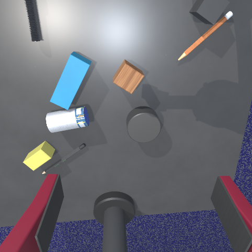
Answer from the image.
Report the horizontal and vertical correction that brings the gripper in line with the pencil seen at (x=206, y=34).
10.9 cm to the right, 5.3 cm up
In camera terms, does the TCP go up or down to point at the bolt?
up
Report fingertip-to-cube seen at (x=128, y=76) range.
20.1 cm
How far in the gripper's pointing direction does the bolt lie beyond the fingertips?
21.9 cm
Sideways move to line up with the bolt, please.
12.9 cm to the left
